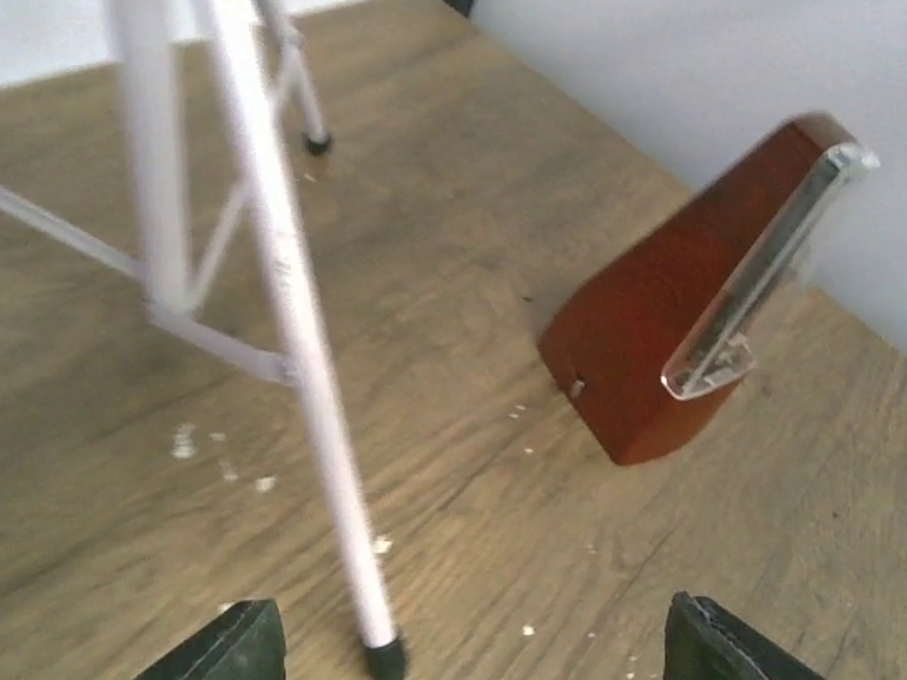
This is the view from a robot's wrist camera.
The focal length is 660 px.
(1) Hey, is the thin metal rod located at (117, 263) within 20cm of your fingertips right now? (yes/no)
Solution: No.
